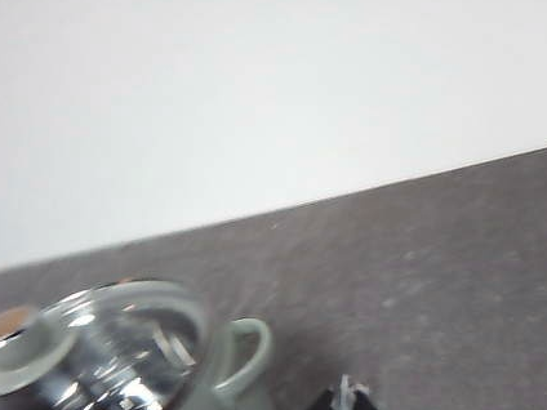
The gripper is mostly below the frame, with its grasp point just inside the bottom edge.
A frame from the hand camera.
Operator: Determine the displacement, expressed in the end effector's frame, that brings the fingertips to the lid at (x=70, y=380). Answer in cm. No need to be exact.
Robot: It's 23 cm left, 18 cm down and 31 cm forward in the gripper's frame.
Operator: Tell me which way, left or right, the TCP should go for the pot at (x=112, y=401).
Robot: The answer is left.
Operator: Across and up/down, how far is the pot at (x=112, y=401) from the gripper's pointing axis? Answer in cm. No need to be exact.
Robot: The in-plane displacement from the gripper axis to the pot at (x=112, y=401) amounts to 20 cm left and 20 cm down.
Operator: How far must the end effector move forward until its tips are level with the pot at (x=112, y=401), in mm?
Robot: About 314 mm along the axis.
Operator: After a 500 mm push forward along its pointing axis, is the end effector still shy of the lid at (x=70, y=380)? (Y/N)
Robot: N
